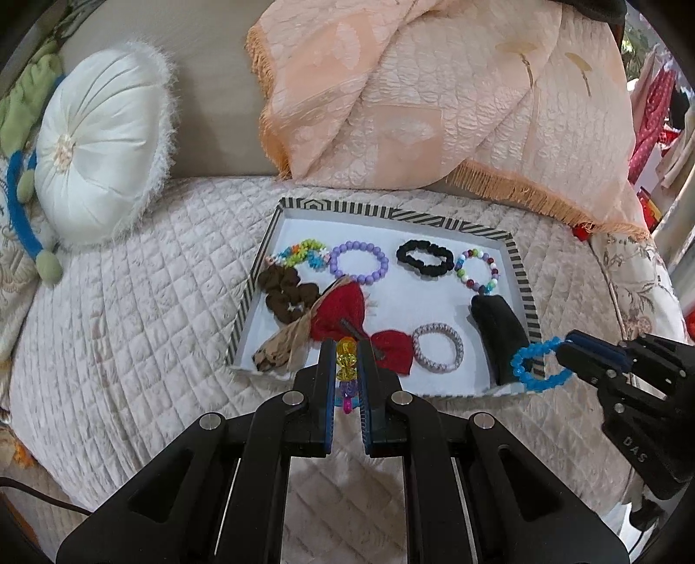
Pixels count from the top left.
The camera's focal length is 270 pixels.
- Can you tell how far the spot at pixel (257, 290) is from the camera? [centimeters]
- About 28.4 centimeters
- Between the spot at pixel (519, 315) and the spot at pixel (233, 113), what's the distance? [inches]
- About 20.8 inches
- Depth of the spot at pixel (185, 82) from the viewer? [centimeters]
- About 29.4 centimeters
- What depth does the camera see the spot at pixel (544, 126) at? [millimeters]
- About 279 millimeters
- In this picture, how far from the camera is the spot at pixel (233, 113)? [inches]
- About 14.0 inches
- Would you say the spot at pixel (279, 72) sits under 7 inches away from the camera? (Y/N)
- N
